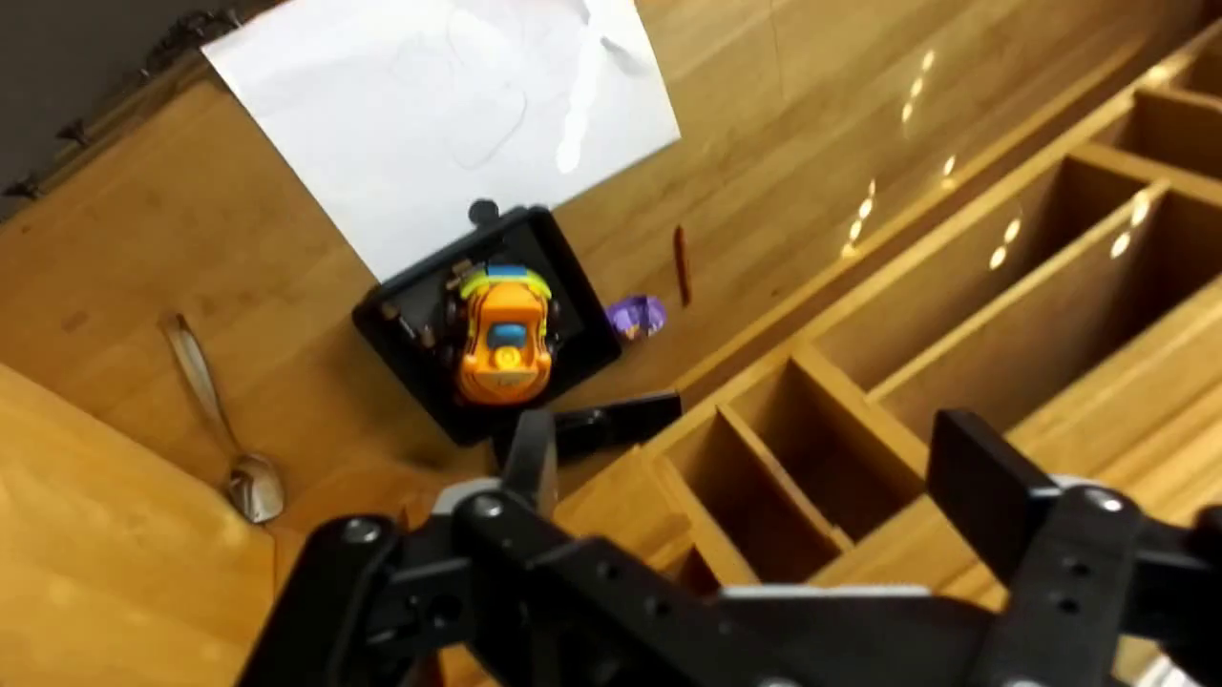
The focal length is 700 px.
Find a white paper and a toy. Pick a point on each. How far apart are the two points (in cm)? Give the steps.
White paper: at (431, 103), depth ≈ 50.8 cm
Toy: at (502, 303), depth ≈ 55.0 cm
Difference across the image ≈ 15.0 cm
Depth difference = 55.0 - 50.8 = 4.2 cm
Straight-line distance = sqrt(difference across the image^2 + depth difference^2) = sqrt(15.0^2 + 4.2^2) = 15.6 cm
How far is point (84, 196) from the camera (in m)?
0.458
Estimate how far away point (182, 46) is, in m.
0.758
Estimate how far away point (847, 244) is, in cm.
73.8
